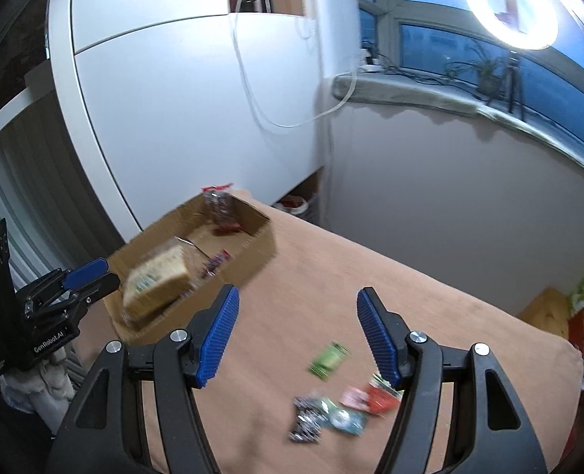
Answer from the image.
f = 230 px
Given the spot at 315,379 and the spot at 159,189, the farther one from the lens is the spot at 159,189.
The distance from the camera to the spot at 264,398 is 20.6 centimeters.
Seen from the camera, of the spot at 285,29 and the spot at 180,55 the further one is the spot at 285,29.
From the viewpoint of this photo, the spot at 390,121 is 55.9 centimeters away.
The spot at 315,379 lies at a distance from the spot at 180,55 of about 52.1 centimeters.
